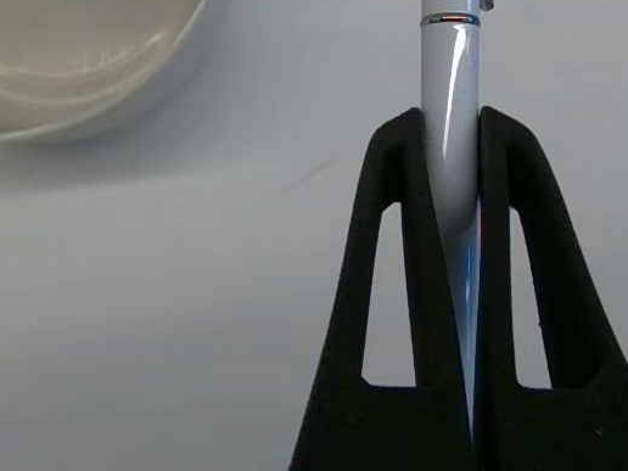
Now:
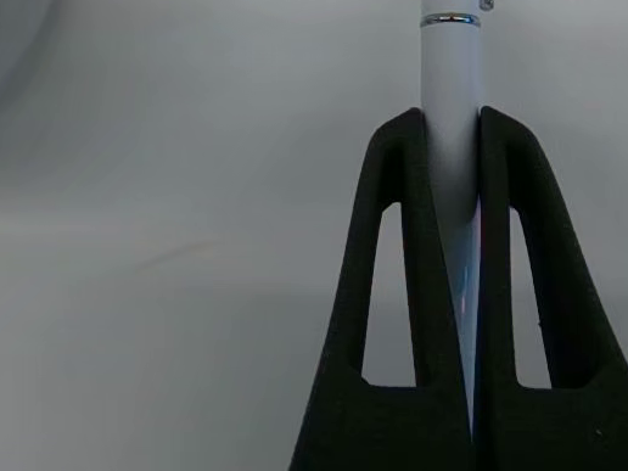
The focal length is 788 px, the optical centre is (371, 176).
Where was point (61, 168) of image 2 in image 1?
[205, 175]
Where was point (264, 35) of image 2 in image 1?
[339, 54]
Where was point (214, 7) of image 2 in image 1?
[301, 41]
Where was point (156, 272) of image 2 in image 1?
[290, 237]
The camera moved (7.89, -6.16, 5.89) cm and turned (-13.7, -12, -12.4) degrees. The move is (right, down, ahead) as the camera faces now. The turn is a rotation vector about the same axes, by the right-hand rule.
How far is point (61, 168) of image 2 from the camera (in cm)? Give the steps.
Same point in image 1: (205, 175)
Lens distortion: small
With the camera's turn undone = (205, 175) rotated by (13.7, 12, 12.4) degrees = (394, -33)
Parallax in x = 394 - 61 = 333 px
Pixels from centre = 394 - 371 = 23 px
Depth = (focal length * move right - pixels from centre * move ahead) / parallax = (788 * 7.89 - 23 * 5.89) / 333 = (6217.32 - 135.47) / 333 = 6081.85 / 333 = 18.3 cm
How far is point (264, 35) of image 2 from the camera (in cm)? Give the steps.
Same point in image 1: (339, 54)
Lens distortion: small
With the camera's turn undone = (339, 54) rotated by (13.7, 12, 12.4) degrees = (560, -139)
Parallax in x = 560 - 264 = 296 px
Pixels from centre = 560 - 371 = 189 px
Depth = (focal length * move right - pixels from centre * move ahead) / parallax = (788 * 7.89 - 189 * 5.89) / 296 = (6217.32 - 1113.21) / 296 = 5104.11 / 296 = 17.2 cm
